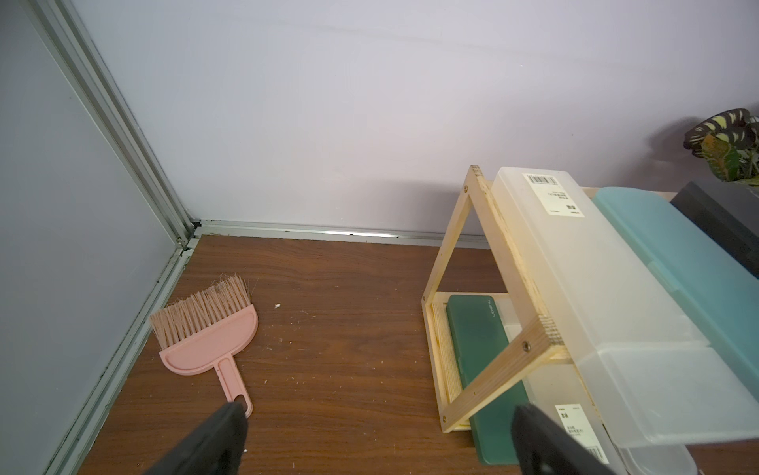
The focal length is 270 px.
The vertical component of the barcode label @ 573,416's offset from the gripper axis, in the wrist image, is 208 millimetres down.
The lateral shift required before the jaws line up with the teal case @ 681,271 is 235 millimetres right.
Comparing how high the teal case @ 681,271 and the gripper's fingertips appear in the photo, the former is higher.
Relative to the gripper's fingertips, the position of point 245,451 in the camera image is lower.
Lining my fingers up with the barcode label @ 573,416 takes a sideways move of 224 millimetres right.
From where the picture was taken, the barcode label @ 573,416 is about 306 millimetres away.
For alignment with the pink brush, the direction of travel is left.
